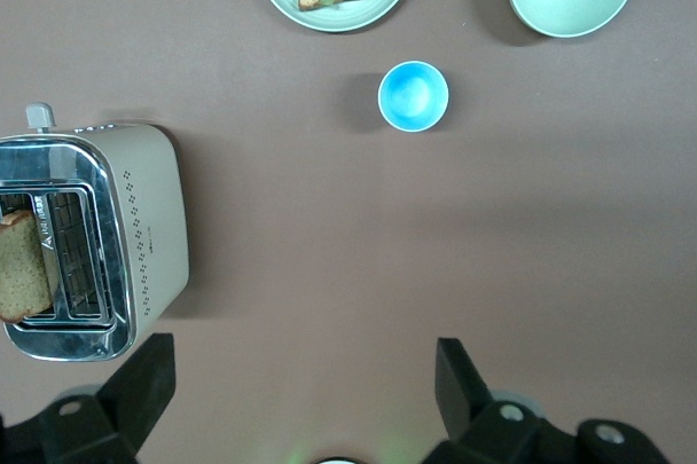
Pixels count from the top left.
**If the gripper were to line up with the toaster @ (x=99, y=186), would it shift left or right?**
left

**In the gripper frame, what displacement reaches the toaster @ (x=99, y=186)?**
left: 22.3 centimeters, up: 4.6 centimeters, forward: 27.9 centimeters

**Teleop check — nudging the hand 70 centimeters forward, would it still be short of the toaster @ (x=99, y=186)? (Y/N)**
N

